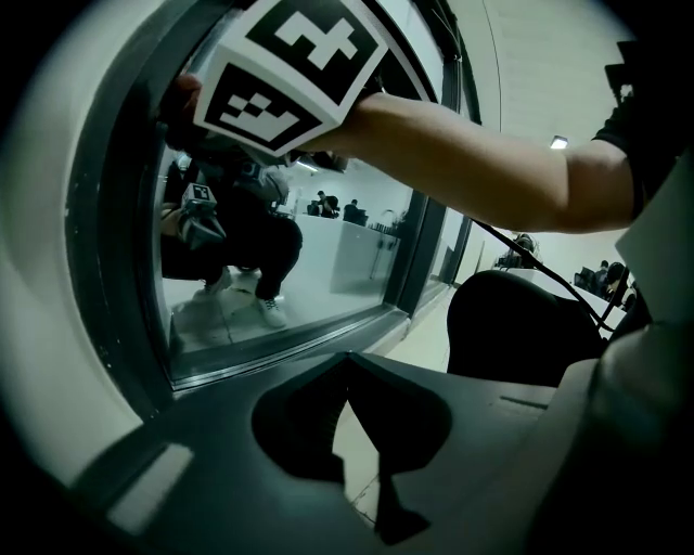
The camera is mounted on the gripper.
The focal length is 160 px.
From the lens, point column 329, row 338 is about 51.8 centimetres away.
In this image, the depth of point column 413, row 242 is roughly 78.6 centimetres.
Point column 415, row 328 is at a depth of 103.0 centimetres.
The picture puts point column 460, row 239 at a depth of 203.7 centimetres.
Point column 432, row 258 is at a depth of 75.8 centimetres.
